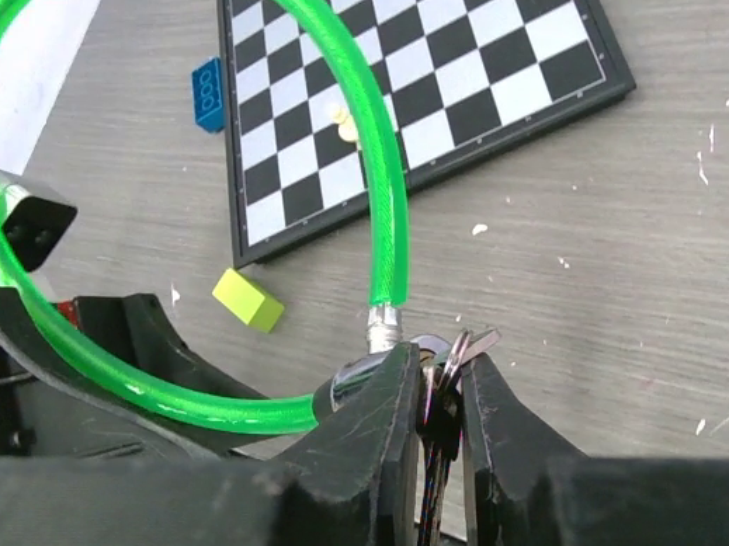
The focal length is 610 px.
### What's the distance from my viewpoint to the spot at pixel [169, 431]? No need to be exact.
253 mm

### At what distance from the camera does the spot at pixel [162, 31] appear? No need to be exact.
696 mm

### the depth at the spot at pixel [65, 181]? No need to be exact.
697 mm

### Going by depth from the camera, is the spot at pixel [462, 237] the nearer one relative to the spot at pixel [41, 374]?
No

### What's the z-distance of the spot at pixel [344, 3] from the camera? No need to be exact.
521 mm

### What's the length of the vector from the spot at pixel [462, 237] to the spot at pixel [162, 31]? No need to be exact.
464 mm

